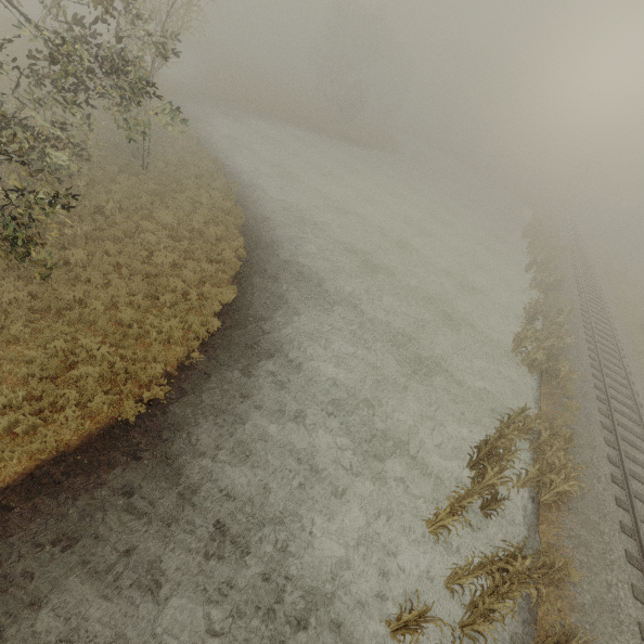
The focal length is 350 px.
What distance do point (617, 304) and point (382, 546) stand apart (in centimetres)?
3256

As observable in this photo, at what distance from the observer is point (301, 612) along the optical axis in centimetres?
716

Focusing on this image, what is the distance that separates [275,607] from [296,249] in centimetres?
1454

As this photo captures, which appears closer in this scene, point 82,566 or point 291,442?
point 82,566

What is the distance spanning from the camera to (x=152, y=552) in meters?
6.94

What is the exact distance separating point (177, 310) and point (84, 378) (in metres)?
3.53

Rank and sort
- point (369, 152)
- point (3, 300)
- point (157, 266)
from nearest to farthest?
point (3, 300) < point (157, 266) < point (369, 152)

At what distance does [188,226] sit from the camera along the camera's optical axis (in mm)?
15265

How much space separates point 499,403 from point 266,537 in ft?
36.8

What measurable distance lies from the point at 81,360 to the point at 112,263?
13.8 ft

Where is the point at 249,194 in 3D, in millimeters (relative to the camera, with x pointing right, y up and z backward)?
(-4370, 7708, -20917)

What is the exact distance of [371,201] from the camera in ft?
95.3

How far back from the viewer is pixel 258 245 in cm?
1688

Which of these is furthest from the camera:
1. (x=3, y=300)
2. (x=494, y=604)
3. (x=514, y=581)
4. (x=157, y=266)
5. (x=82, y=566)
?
(x=157, y=266)

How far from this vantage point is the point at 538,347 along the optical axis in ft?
54.8

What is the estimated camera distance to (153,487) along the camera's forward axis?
25.4 feet

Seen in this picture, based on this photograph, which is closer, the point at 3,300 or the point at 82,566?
the point at 82,566

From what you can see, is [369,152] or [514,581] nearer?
[514,581]

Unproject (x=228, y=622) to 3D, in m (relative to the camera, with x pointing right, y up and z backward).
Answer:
(-1.79, -5.74, -6.62)

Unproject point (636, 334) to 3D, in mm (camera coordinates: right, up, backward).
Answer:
(23193, -914, -25795)

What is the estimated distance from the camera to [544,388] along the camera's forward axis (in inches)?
644

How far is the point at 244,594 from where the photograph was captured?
701 cm
